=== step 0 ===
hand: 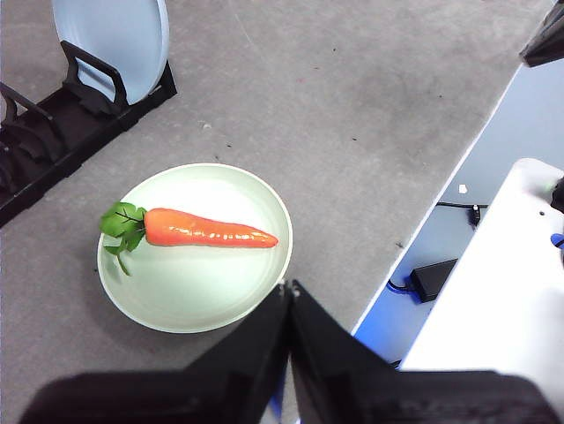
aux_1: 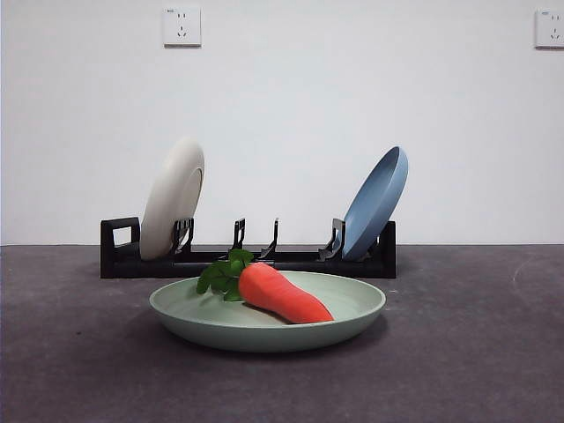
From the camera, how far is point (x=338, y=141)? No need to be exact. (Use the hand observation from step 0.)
about 53 cm

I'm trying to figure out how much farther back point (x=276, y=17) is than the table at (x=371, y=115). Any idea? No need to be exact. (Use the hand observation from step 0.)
about 12 cm

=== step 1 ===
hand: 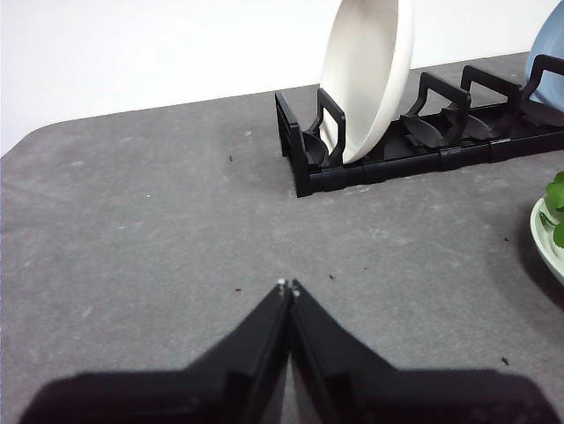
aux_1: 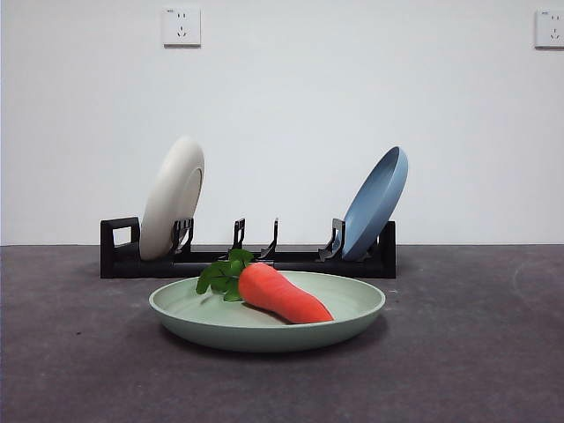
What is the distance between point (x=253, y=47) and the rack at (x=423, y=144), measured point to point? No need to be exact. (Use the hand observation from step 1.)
about 39 cm

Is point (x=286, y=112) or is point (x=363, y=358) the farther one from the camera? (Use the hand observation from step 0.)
point (x=286, y=112)

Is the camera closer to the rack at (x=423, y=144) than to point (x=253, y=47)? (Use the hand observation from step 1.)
yes

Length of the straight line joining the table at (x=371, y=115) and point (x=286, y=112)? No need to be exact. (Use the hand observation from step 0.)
about 12 cm

